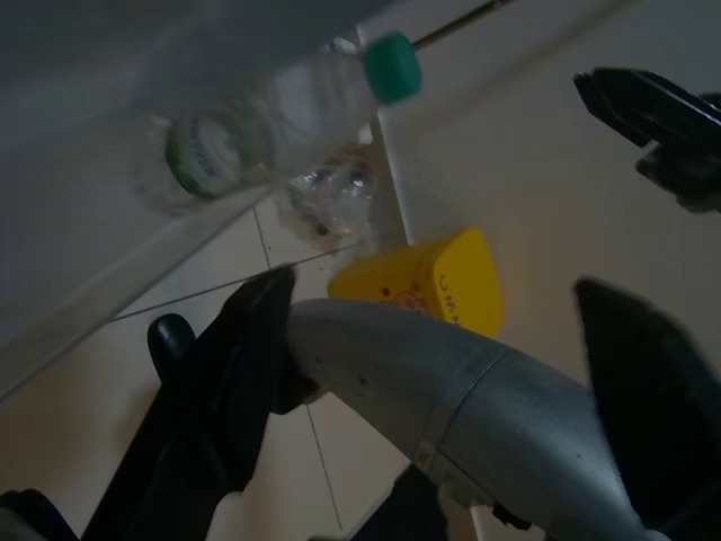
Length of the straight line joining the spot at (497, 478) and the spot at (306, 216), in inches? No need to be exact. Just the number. 30
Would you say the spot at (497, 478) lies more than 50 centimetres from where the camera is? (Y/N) N.
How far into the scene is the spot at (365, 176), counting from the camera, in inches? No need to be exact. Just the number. 39
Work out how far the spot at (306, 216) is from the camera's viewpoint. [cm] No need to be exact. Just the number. 92
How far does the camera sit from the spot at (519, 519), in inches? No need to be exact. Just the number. 9
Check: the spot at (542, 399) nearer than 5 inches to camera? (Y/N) N.
